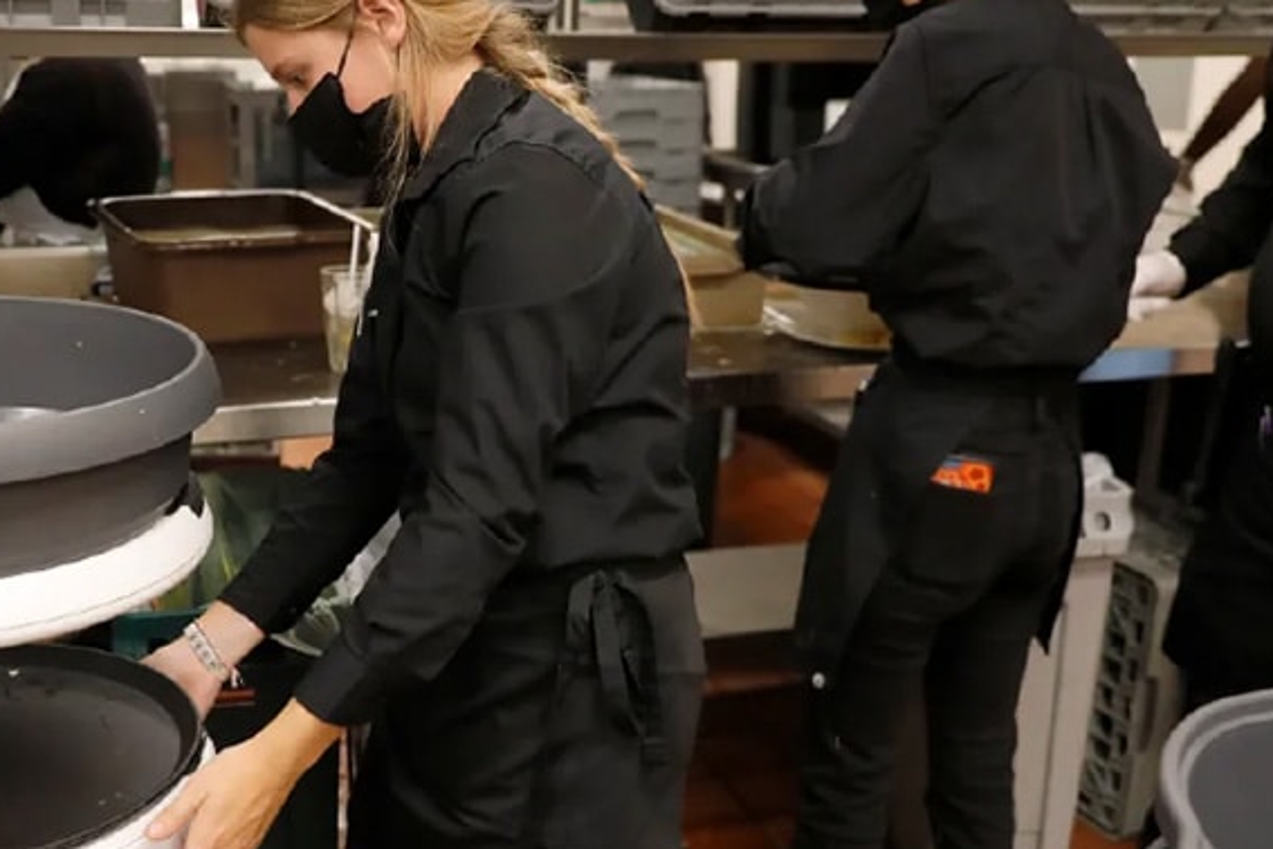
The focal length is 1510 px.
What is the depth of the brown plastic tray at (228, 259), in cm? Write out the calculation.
Endpoints: (99, 225), (361, 225)
True span ≈ 35.8 cm
Apparent span = 361 - 99 = 262 px
Distance from the camera = focal length · true span / apparent span = 1510 · 35.8 / 262 = 206.3 cm
